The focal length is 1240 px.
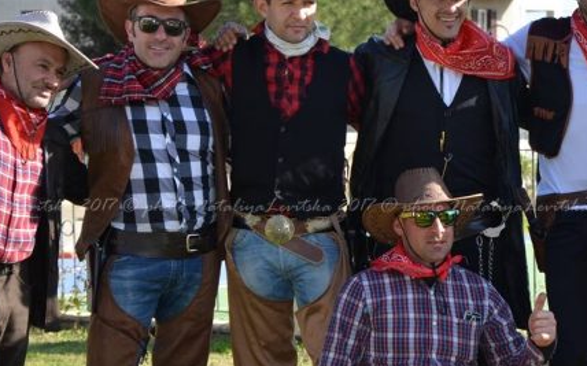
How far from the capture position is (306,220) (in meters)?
4.80

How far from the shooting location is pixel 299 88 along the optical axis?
4826 mm

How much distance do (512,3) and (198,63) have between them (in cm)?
4216

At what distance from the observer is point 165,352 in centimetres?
476

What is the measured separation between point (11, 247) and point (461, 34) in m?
1.90

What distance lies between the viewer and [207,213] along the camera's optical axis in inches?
188

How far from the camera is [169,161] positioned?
468 centimetres

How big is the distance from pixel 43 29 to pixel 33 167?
19.2 inches

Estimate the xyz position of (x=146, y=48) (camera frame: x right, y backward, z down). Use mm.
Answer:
(-556, -4762, -509)

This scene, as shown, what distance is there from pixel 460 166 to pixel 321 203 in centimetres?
56

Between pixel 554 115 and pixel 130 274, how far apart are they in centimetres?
174

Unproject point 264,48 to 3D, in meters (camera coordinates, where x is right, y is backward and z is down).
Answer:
(-0.11, -4.91, -0.53)

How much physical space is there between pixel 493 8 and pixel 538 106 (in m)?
41.4

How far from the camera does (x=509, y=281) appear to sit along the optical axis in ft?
15.9

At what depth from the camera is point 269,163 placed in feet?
15.7

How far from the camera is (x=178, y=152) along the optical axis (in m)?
4.71

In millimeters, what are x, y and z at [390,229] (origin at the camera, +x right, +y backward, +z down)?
(349, -4473, 168)

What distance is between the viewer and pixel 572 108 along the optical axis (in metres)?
4.80
